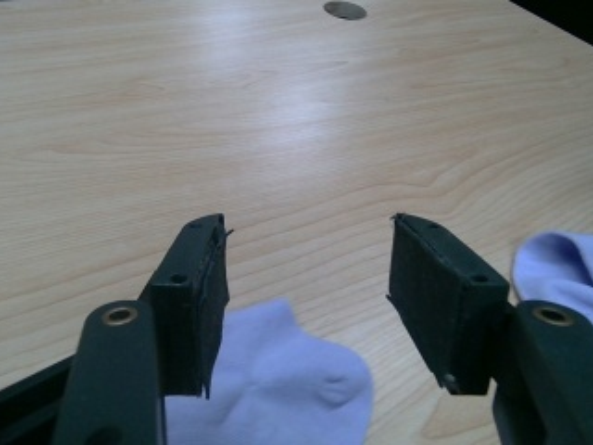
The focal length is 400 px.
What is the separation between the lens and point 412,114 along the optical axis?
33.3 cm

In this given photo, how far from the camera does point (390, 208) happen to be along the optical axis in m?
0.259

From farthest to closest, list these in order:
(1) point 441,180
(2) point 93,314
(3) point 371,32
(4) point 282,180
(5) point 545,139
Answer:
(3) point 371,32, (5) point 545,139, (1) point 441,180, (4) point 282,180, (2) point 93,314

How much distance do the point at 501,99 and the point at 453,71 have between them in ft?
0.172

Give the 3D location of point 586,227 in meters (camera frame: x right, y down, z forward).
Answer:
(0.188, 0.003, 0.275)

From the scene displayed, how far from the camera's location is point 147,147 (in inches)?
10.26

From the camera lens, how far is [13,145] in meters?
0.243

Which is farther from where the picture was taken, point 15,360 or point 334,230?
point 334,230

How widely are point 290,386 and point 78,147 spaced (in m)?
0.200

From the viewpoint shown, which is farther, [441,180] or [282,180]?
[441,180]

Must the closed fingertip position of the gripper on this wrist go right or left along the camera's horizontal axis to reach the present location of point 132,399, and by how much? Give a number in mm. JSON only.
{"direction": "left", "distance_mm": 22}

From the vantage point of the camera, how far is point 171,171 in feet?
0.820

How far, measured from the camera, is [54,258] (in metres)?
0.197

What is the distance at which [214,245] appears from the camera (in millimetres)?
91

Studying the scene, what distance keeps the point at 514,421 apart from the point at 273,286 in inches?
5.83

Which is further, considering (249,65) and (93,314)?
(249,65)

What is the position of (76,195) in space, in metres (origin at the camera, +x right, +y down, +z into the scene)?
(-0.128, -0.016, 0.225)

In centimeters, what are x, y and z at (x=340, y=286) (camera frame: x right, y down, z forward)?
(2.2, 3.4, 21.4)

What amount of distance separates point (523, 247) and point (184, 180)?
0.686 ft

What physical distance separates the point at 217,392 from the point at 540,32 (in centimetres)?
53.9

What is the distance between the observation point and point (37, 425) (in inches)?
2.26

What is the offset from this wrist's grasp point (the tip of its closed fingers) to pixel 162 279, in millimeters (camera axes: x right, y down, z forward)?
(-26, 8, -40)

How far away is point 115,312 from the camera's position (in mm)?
66

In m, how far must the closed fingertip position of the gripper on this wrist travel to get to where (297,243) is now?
0.117

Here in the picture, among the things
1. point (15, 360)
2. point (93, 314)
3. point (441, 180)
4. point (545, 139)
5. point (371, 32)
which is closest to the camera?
point (93, 314)

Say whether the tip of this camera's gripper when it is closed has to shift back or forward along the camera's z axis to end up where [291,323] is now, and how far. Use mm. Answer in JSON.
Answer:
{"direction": "forward", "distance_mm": 77}

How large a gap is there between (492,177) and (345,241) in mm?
133
